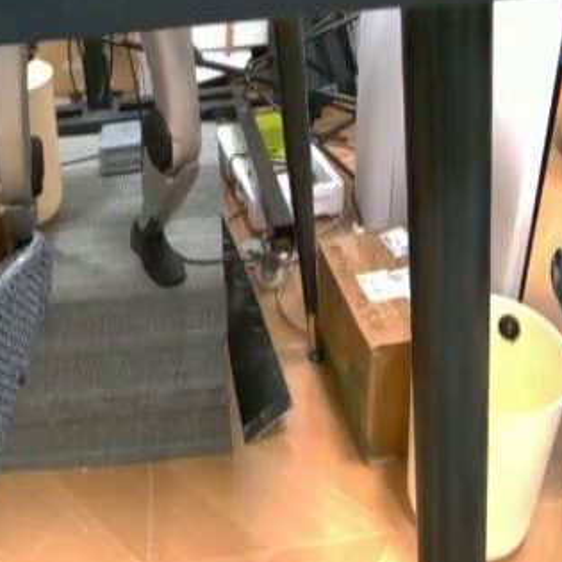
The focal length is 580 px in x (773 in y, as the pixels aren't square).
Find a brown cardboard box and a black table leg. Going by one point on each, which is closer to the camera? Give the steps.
Brown cardboard box: at (364, 336), depth ≈ 99.6 cm
Black table leg: at (448, 41), depth ≈ 27.7 cm
Depths: 27.7 < 99.6
Closer: black table leg
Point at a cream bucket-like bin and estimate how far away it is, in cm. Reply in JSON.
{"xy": [532, 366], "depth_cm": 93.0}
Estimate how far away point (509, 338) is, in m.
0.977
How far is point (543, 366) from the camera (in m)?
0.905
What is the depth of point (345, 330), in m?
1.096
